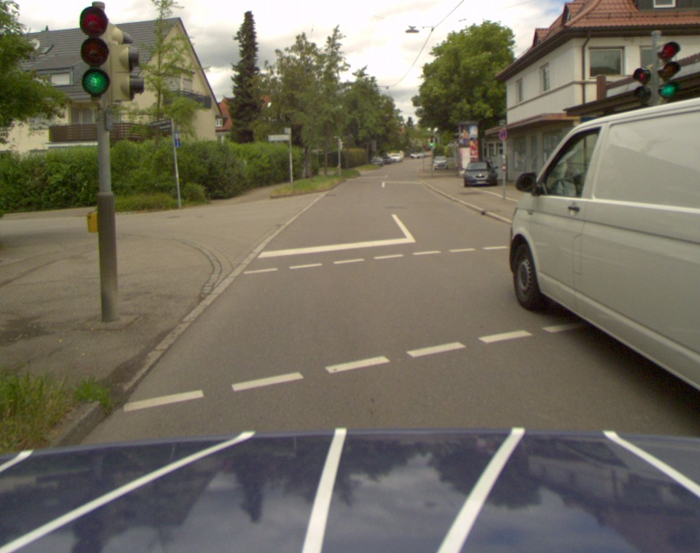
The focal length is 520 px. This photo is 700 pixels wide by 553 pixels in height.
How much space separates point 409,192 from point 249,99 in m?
25.1

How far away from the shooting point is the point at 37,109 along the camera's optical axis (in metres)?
10.8

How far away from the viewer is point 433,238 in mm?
12417

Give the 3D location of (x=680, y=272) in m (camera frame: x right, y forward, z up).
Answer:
(1.81, 2.97, 0.04)

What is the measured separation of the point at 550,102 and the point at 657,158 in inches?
890

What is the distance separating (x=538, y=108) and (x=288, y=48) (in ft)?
86.3

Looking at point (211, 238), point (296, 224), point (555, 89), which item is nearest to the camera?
point (211, 238)

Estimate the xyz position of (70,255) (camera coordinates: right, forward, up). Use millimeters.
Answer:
(-5573, 10480, 458)

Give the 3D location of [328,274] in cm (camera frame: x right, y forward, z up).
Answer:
(-35, 865, 8)

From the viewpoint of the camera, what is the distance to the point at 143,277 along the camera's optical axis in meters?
8.28

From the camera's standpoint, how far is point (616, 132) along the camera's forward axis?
18.2 m

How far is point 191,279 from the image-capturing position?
26.3ft

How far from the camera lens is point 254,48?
4763 centimetres

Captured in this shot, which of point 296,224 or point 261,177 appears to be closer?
point 296,224

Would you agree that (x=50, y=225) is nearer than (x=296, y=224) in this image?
No

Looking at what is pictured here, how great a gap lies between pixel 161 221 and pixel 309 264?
406 inches

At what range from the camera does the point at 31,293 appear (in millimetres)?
7405

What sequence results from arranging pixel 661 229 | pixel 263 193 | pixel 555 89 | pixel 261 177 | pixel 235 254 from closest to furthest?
pixel 661 229 < pixel 235 254 < pixel 555 89 < pixel 263 193 < pixel 261 177

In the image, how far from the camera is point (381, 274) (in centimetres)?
855

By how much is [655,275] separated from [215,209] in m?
19.4

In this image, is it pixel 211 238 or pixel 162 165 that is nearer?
pixel 211 238

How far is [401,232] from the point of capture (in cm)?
1346

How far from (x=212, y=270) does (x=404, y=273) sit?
308 centimetres
